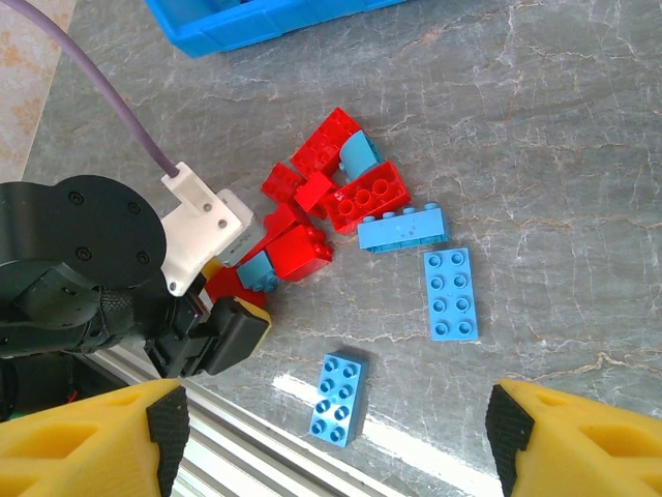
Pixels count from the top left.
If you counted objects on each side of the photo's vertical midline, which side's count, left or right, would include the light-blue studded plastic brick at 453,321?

right

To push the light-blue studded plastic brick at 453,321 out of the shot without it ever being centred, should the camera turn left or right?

left

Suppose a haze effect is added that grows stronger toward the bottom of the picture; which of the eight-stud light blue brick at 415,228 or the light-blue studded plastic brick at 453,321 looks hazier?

the light-blue studded plastic brick

